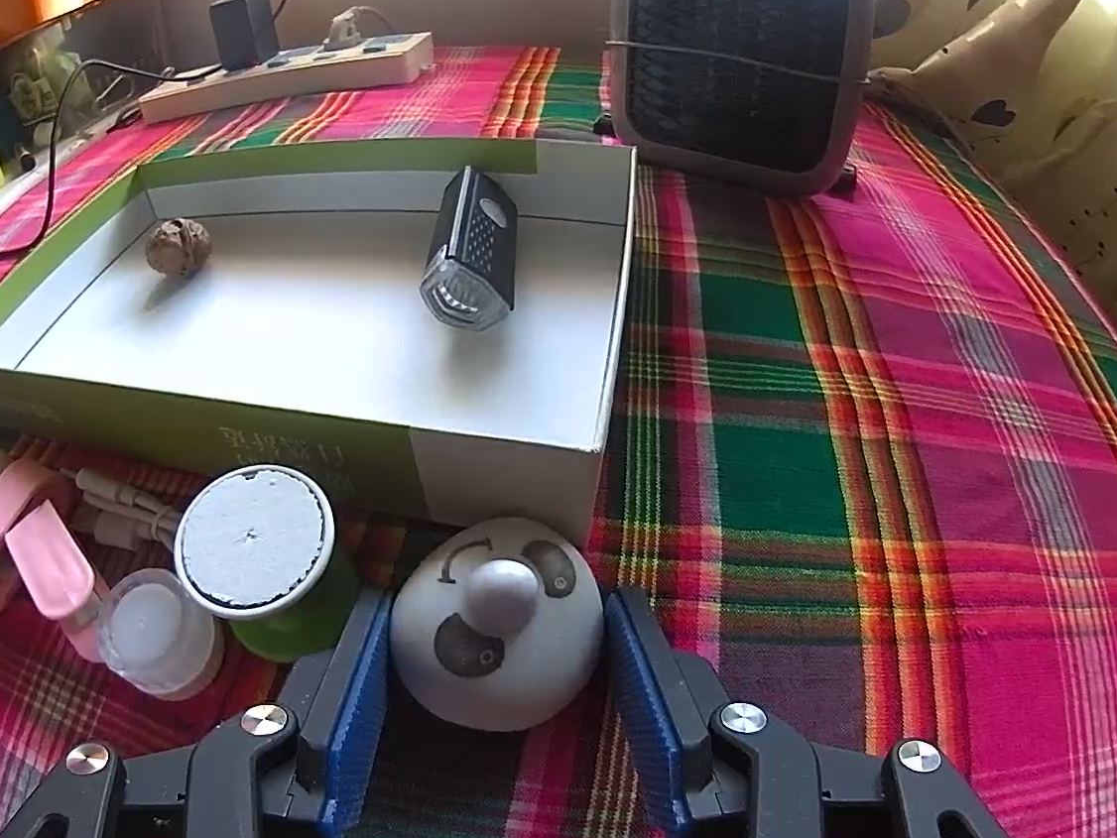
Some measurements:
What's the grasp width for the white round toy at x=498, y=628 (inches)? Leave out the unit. 1.7
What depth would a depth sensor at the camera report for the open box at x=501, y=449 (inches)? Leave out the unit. 4.7
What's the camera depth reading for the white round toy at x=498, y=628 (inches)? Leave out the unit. 4.1
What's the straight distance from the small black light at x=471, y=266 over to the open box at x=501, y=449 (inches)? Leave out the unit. 2.9
